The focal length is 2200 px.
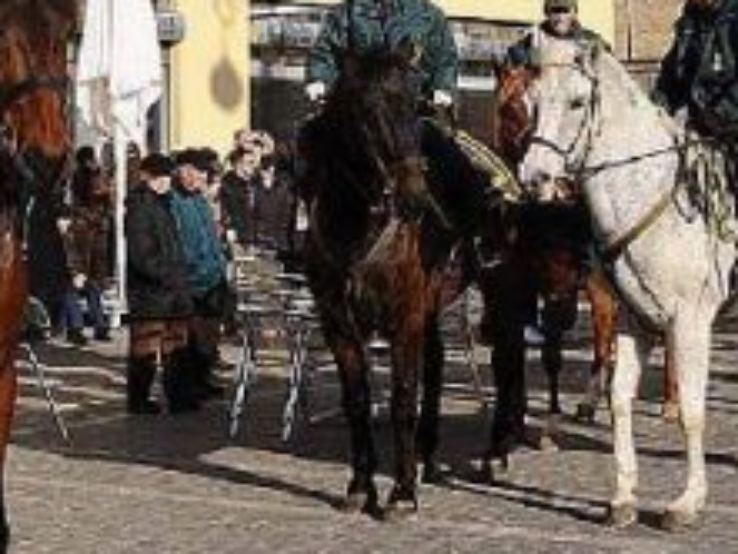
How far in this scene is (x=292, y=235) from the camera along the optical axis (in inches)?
452

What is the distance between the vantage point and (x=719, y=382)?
1538 cm

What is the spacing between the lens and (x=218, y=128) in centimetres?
2405

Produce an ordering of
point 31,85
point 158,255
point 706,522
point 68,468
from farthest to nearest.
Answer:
1. point 158,255
2. point 68,468
3. point 706,522
4. point 31,85

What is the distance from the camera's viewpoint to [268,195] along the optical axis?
65.5 ft

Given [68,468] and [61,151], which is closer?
[61,151]

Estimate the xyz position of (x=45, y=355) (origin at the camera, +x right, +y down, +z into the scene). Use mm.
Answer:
(-2731, 662, 18460)

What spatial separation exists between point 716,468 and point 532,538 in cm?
226

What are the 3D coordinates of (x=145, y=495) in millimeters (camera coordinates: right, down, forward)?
(-1133, 1107, 11125)

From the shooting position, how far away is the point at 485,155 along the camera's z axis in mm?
11014

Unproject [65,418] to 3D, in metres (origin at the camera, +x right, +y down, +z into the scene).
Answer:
(-2.01, 0.94, 14.47)

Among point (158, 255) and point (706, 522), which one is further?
point (158, 255)

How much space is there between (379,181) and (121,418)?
4.99m

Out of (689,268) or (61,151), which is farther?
(689,268)

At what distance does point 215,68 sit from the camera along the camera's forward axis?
24033mm

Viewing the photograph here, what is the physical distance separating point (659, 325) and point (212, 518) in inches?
89.5

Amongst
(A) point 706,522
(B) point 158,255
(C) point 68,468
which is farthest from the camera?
(B) point 158,255

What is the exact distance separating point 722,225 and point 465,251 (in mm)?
1421

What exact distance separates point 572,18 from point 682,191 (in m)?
2.05

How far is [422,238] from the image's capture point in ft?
34.2

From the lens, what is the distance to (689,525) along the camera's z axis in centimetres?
983

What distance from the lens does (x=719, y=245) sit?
34.1 feet

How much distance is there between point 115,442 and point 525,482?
10.2 ft
